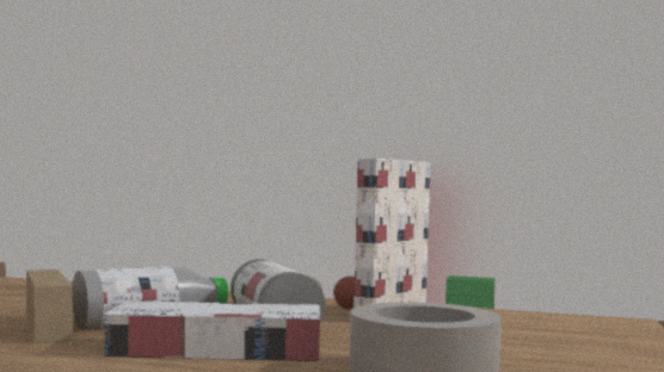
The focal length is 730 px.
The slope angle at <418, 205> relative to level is 90°.
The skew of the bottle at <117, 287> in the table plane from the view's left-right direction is 35°.
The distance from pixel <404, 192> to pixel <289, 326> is 27.7 cm.
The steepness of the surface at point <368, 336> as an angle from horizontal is 90°.
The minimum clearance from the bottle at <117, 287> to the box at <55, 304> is 0.8 cm.
